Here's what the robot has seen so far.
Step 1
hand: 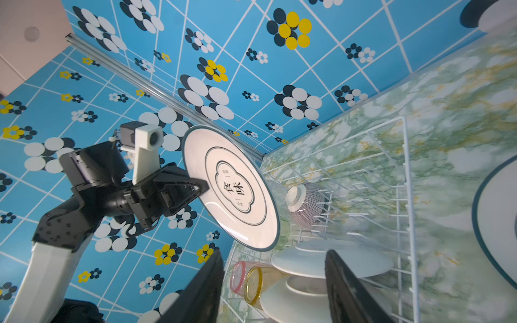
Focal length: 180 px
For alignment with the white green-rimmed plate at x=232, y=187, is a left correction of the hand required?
yes
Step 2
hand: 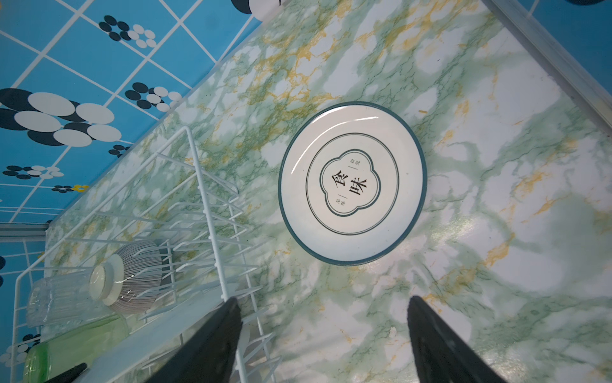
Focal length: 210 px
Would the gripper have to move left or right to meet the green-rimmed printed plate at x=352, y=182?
right
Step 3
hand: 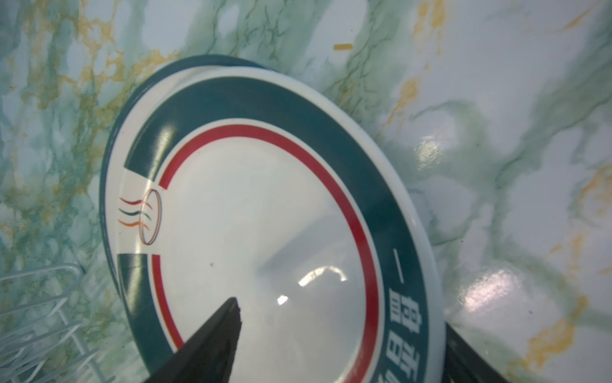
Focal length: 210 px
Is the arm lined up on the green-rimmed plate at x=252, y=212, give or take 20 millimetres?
no
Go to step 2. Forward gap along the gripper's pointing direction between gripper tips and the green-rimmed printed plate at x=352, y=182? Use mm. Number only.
166
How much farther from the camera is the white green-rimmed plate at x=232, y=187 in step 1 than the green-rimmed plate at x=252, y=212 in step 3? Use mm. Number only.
126
